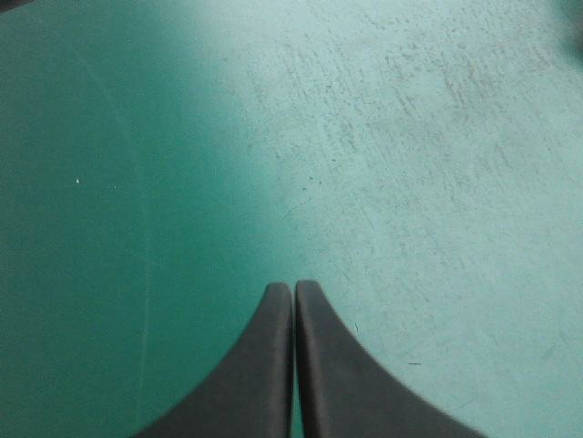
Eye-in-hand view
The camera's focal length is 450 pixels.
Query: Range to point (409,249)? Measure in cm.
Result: 40.1 cm.
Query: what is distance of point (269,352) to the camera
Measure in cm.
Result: 8.2 cm.
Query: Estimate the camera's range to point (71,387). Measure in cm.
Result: 40.0 cm.
